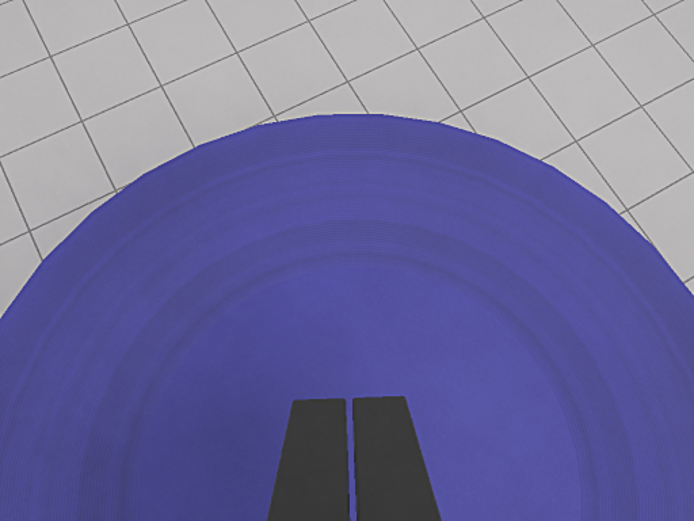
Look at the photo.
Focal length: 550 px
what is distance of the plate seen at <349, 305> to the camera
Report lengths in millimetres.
201
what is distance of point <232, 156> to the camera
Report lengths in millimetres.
200
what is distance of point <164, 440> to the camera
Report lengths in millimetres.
186
